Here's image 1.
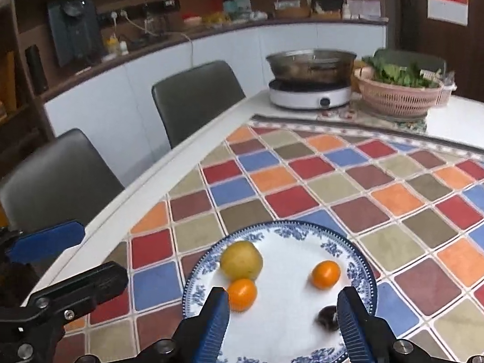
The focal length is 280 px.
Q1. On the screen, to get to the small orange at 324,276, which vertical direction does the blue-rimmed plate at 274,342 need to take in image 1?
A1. up

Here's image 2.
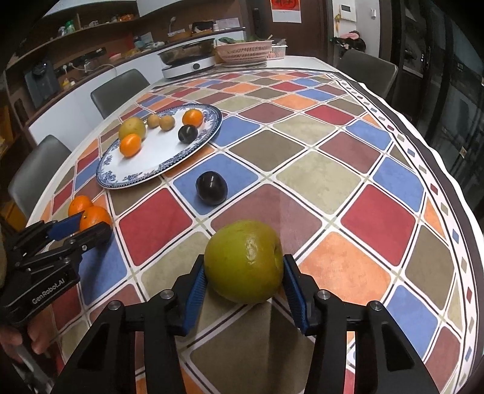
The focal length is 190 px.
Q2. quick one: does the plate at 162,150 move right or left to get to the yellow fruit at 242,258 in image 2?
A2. right

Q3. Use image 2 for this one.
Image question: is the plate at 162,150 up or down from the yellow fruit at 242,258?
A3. up

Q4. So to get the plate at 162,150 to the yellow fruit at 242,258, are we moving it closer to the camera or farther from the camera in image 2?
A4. closer

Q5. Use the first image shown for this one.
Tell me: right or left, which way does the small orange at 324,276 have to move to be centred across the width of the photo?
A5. left

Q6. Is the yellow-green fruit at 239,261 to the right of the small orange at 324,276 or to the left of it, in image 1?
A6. left

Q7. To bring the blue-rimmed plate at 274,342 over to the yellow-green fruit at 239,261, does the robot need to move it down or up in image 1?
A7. up

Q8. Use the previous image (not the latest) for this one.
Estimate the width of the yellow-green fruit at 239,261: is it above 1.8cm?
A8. yes

